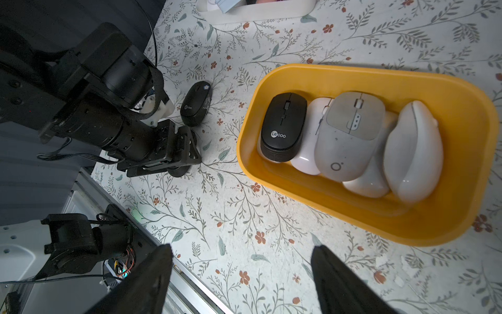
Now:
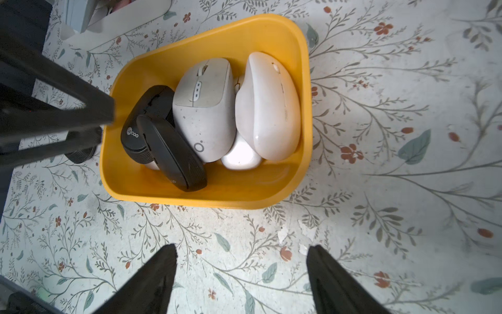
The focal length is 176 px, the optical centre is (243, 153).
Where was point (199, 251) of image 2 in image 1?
[292, 241]
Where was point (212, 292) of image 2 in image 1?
[297, 277]
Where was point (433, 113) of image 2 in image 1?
out of view
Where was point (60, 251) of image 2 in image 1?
[156, 188]
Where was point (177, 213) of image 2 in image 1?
[276, 202]
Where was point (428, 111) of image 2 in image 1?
out of view
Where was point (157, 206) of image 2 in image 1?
[257, 188]
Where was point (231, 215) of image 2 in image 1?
[332, 225]
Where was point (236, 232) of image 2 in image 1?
[333, 240]
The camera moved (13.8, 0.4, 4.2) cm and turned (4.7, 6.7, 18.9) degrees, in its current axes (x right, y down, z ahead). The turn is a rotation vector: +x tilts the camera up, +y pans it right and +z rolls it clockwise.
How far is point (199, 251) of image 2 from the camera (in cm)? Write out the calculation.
In image 1: (292, 241)
Lens distortion: small, but non-square pixels can throw off triangulation
Depth by eye ≈ 22.2 cm
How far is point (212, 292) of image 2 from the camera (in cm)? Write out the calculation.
In image 1: (297, 277)
Lens distortion: small, but non-square pixels can throw off triangulation
Depth by eye ≈ 20.7 cm
